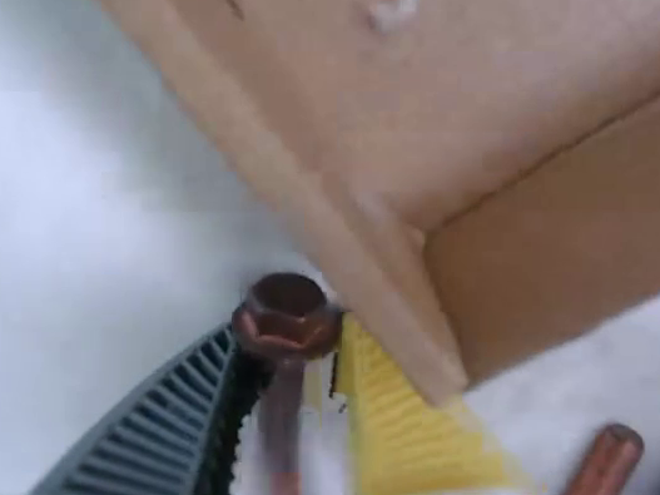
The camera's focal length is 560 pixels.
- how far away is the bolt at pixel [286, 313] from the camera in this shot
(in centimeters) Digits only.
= 10.9
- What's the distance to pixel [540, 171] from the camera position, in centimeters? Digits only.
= 11.4
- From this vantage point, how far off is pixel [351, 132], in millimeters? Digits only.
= 111
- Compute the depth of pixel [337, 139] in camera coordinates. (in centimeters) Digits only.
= 11.2
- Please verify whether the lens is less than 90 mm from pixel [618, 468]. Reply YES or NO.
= NO
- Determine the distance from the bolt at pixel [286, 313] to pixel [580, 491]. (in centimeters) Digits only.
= 10.1
